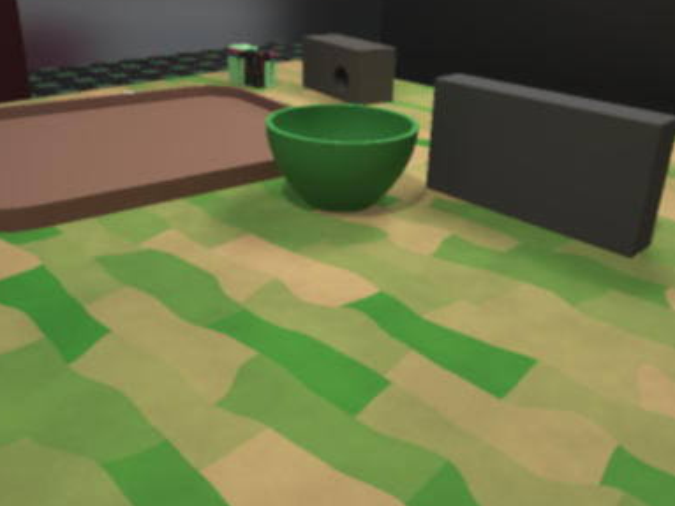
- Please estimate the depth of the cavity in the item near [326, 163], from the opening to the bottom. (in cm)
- 4 centimeters.
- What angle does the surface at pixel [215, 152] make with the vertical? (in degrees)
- 90 deg.
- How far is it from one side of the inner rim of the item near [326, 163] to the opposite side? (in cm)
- 8 centimeters.
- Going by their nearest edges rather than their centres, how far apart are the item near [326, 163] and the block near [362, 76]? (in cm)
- 19 centimeters.
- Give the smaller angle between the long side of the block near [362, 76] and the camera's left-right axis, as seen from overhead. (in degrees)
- 56 deg.
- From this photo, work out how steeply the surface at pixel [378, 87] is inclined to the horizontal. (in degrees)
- 90 deg.
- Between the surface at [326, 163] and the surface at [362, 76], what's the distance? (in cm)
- 27 centimeters.
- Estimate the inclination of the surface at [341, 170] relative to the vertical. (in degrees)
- 17 deg.
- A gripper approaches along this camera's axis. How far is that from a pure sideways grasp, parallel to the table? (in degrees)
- 26 deg.
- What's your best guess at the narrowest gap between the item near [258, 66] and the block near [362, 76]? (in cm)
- 3 centimeters.
